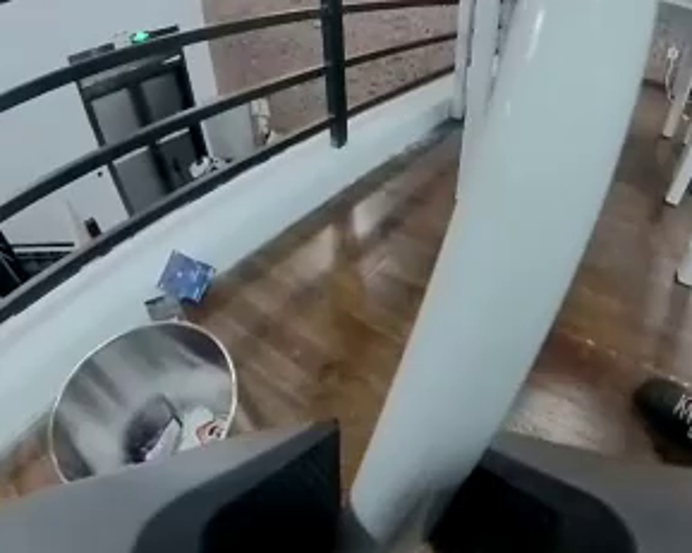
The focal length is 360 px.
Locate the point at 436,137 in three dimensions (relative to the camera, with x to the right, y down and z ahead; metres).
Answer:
(0.420, -0.644, 1.564)

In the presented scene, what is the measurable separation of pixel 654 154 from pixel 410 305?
5.508 ft

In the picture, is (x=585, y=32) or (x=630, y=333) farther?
(x=630, y=333)

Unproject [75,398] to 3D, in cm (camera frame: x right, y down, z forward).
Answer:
(-34.7, 16.0, 39.7)

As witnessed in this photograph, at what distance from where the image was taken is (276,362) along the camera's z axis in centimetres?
75.4

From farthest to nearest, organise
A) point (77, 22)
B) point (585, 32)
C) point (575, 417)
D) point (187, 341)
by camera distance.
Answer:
point (77, 22), point (575, 417), point (187, 341), point (585, 32)

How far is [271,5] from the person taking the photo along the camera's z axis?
14.132 feet

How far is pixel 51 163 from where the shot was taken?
157.25 inches

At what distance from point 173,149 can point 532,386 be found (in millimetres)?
6767

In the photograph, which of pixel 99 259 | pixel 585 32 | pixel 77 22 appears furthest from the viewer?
pixel 77 22

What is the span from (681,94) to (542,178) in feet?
8.075

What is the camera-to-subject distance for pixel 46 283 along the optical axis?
652 millimetres

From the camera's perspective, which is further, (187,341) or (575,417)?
(575,417)

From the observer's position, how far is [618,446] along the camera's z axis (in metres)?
0.550

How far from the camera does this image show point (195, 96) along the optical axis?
5.740m

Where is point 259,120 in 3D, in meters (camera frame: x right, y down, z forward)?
(-1.534, -2.714, 5.912)

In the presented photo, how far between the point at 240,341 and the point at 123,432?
0.366 m

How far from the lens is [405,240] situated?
40.35 inches

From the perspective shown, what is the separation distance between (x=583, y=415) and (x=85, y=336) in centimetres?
107.7

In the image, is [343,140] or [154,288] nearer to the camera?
[154,288]

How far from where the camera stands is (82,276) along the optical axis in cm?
84.2

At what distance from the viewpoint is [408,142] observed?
4.956ft

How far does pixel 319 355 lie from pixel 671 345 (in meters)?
0.847
